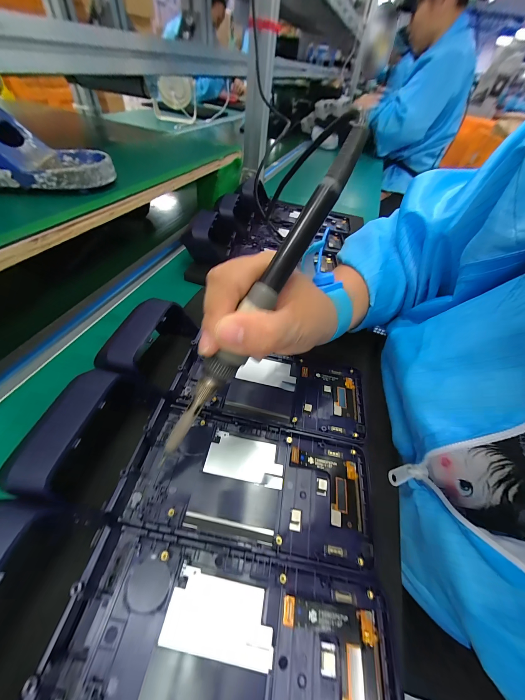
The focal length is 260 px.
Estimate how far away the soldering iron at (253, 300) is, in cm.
13.7
